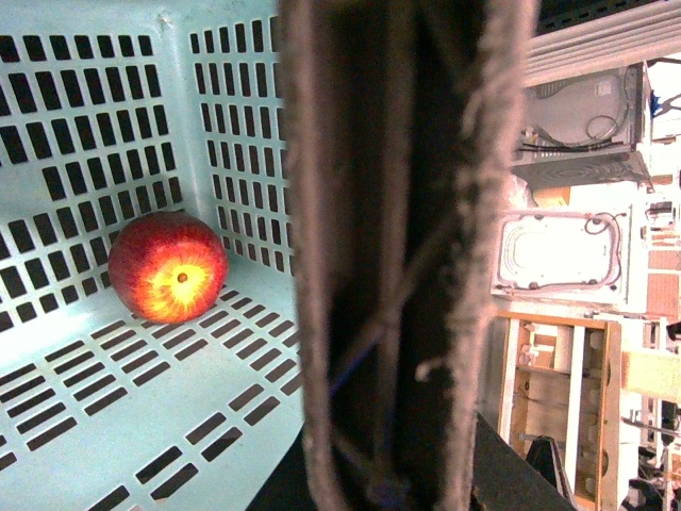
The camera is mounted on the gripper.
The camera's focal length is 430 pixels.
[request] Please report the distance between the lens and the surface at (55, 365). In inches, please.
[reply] The depth is 10.6 in.
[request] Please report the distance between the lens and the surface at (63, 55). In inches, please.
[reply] The depth is 9.6 in.
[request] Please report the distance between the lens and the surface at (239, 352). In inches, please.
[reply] The depth is 11.1 in.
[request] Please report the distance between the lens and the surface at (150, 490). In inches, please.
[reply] The depth is 8.0 in.
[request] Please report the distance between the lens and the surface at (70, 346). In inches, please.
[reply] The depth is 11.2 in.
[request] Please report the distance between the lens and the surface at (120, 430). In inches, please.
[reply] The depth is 9.0 in.
